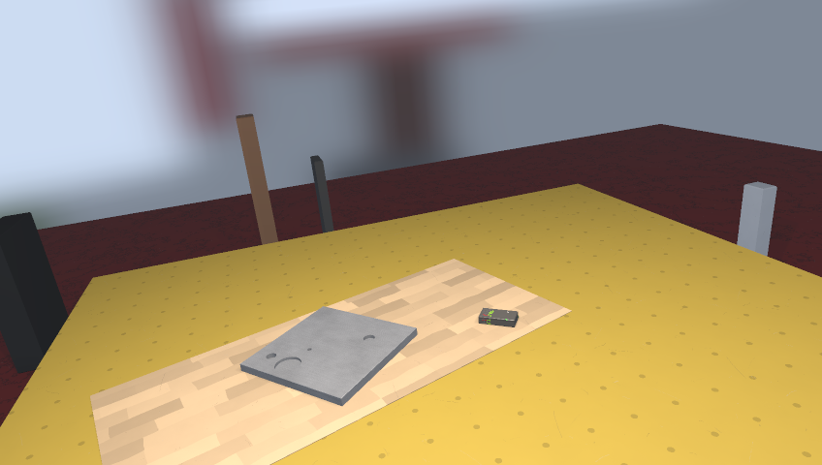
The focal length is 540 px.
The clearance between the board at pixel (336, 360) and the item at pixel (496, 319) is 9.4 cm.
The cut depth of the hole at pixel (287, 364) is 0.4 cm.
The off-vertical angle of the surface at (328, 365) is 90 deg.
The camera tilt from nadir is 70 deg.
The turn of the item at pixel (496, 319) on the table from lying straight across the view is 22 deg.
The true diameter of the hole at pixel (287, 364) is 3.7 cm.
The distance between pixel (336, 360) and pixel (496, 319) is 24.0 cm.
